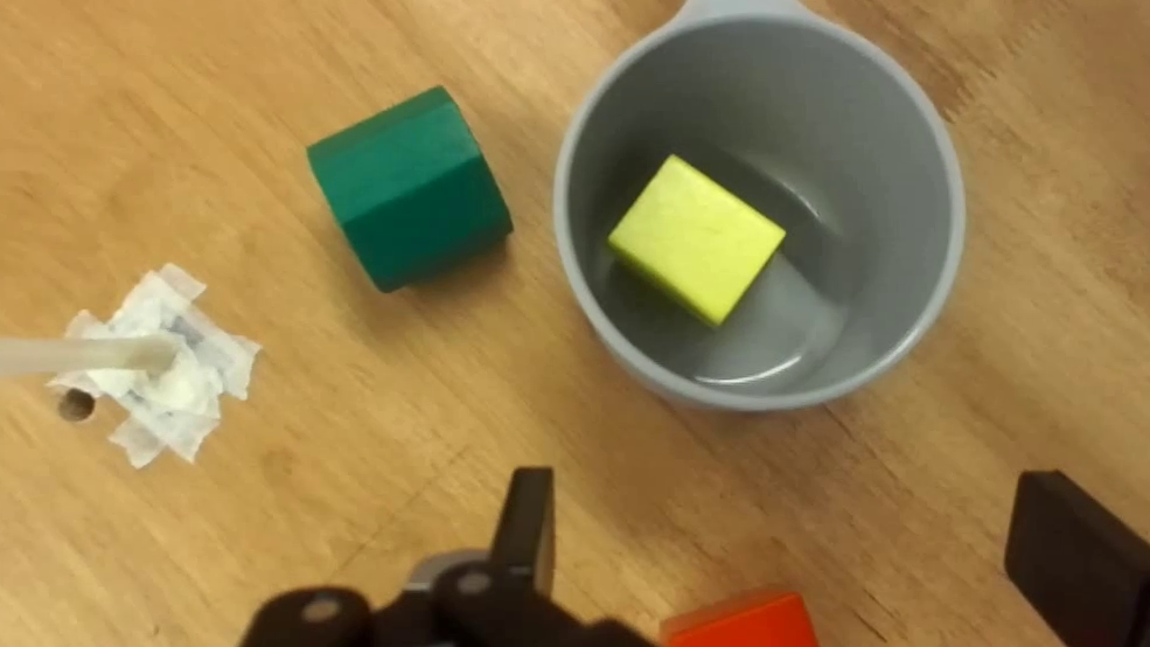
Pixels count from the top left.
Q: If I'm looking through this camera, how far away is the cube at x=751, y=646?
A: 19.1 cm
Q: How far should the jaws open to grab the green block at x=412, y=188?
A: 3.6 cm
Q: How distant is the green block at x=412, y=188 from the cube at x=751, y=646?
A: 12.9 cm
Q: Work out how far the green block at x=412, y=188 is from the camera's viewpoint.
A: 19.6 cm
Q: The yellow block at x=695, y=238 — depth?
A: 20.2 cm
